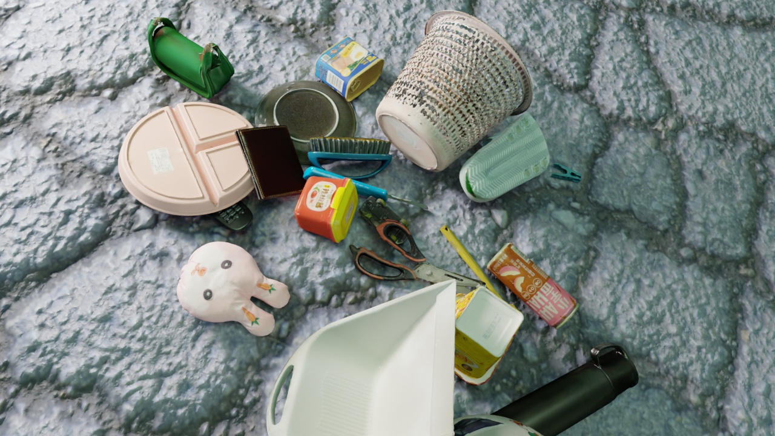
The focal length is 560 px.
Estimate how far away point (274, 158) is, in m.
0.889
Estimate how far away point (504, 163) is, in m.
0.921
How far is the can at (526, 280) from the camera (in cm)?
88.2
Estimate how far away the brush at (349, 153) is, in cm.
93.4
